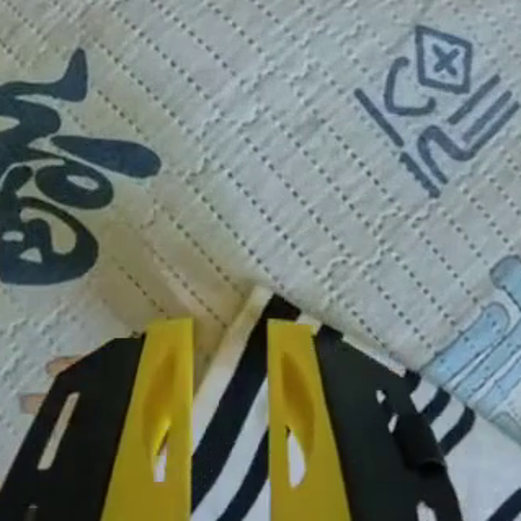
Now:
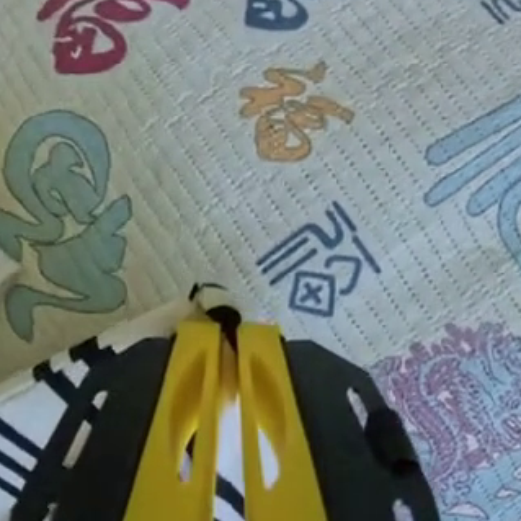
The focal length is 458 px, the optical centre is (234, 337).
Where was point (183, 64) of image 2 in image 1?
out of view
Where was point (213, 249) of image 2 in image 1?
out of view
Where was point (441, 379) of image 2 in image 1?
out of view
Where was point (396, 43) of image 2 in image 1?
[254, 278]
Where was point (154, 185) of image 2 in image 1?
out of view
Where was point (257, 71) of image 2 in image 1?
[34, 368]
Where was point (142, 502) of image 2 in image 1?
moved
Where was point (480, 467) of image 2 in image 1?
out of view
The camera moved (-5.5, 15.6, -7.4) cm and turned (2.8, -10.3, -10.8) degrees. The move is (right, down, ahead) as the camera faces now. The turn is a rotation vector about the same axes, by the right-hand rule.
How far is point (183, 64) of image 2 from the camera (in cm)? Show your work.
Match in image 1: out of view, so can't triangulate
Estimated depth ≈ 23.8 cm
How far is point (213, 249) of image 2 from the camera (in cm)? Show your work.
Match in image 1: out of view, so can't triangulate
Estimated depth ≈ 24.7 cm
